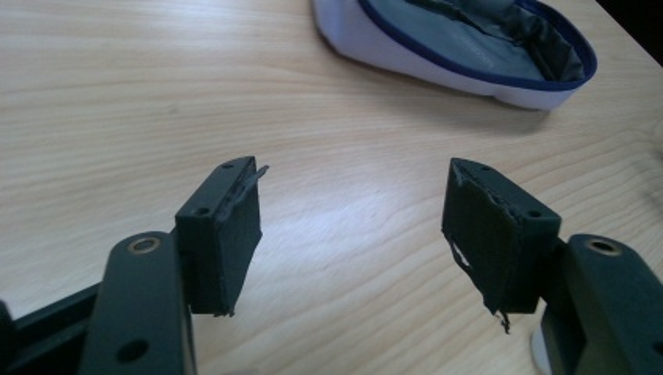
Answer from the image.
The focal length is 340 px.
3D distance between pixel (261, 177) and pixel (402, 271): 3 inches
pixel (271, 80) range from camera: 8 inches
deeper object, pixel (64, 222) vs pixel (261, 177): Pixel (261, 177)
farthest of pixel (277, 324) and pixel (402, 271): Pixel (402, 271)
